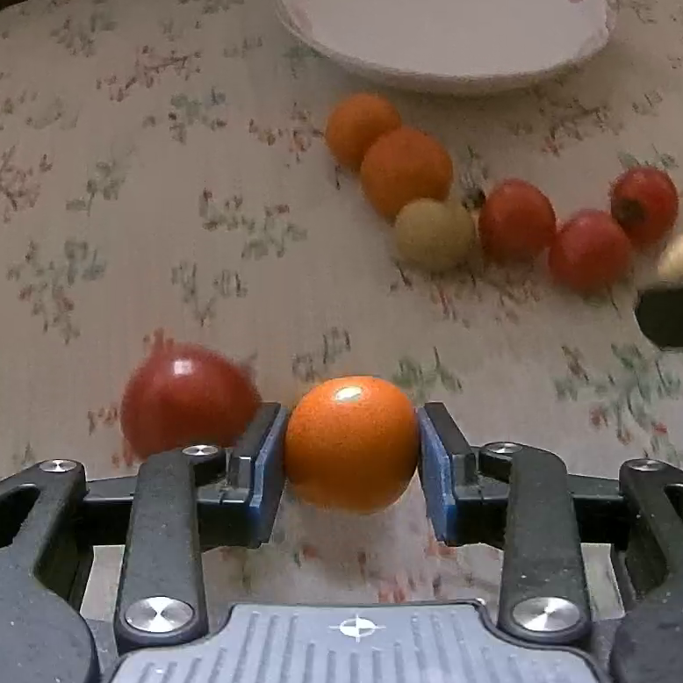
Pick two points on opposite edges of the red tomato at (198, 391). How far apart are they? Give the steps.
Physical size ≈ 3.9 cm
Edge pixels: (121, 404), (254, 383)
Apparent size = sqrt((254 - 121)^2 + (404 - 383)^2) = 135 px
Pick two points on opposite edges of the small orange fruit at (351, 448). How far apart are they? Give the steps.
Physical size ≈ 3.0 cm
Edge pixels: (342, 509), (362, 376)
Apparent size = sqrt((362 - 342)^2 + (509 - 376)^2) = 134 px
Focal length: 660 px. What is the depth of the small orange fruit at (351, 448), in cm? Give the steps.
Distance from the camera = focal length * physical size / apparent size = 660 * 3.0 / 134 = 14.8 cm
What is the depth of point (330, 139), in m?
0.27
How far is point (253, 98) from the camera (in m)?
0.32
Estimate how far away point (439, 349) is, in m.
0.23
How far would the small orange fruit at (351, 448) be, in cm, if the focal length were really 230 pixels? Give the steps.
Distance from the camera = focal length * physical size / apparent size = 230 * 3.0 / 134 = 5.1 cm
